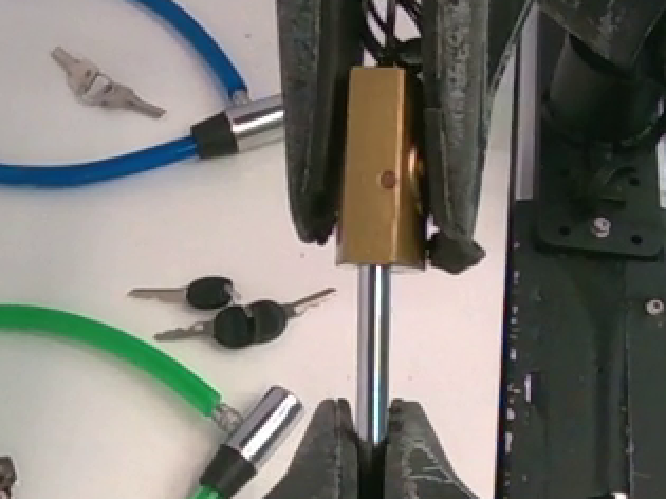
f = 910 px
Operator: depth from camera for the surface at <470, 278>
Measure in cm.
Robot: 48.9 cm
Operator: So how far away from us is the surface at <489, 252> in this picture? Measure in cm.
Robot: 49.7 cm
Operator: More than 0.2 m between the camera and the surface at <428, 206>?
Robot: No
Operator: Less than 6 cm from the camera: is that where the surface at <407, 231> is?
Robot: No
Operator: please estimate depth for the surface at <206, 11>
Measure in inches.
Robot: 23.4 in
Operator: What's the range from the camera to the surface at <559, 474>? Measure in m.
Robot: 0.426 m
